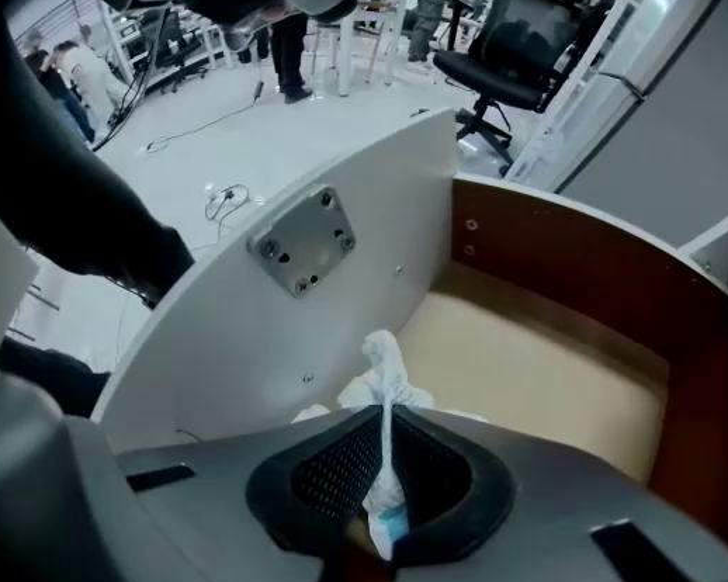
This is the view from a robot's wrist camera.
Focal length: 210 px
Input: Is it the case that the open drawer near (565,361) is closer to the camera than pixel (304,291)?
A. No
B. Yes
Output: A
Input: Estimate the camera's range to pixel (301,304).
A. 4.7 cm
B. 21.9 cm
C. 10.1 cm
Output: C
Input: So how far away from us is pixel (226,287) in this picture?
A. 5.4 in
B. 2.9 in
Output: B
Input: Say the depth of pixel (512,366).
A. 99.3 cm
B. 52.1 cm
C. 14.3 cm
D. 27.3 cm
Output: C
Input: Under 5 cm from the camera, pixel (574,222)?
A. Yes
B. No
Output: B
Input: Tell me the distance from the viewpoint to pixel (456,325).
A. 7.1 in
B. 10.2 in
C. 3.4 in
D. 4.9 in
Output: A
